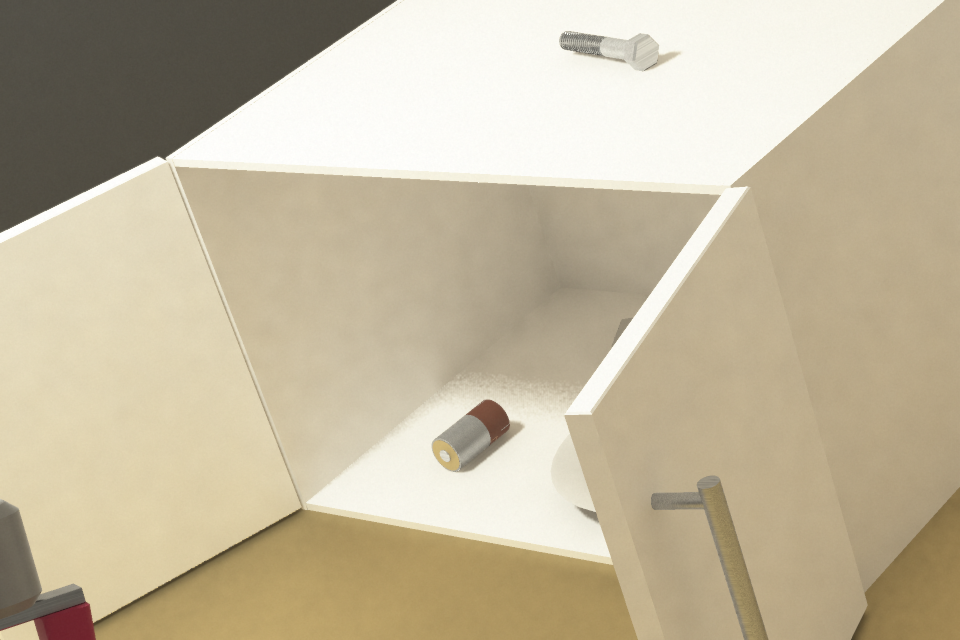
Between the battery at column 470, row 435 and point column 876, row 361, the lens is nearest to point column 876, row 361.
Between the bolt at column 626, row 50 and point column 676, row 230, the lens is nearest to the bolt at column 626, row 50.
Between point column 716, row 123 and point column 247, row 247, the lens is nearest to point column 716, row 123.
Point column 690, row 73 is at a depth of 4.7 ft.
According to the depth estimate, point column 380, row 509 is 5.4 ft from the camera.
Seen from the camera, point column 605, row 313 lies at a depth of 5.9 ft.
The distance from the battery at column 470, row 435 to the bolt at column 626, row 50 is 1.0 ft.
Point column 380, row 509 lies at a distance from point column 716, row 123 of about 1.3 ft.
